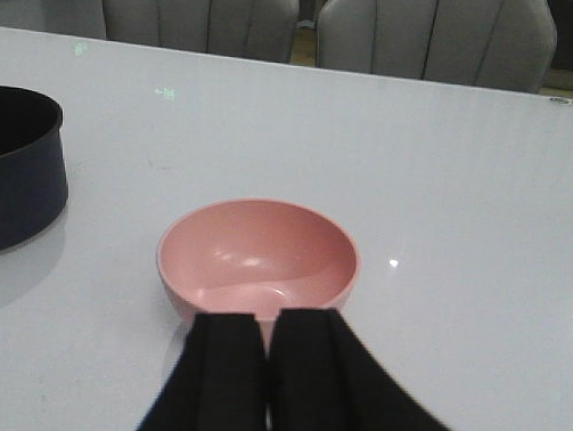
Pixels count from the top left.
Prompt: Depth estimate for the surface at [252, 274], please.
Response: Depth: 0.435 meters.

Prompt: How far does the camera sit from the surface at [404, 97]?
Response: It's 0.823 meters away.

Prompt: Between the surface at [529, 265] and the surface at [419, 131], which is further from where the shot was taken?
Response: Looks like the surface at [419, 131].

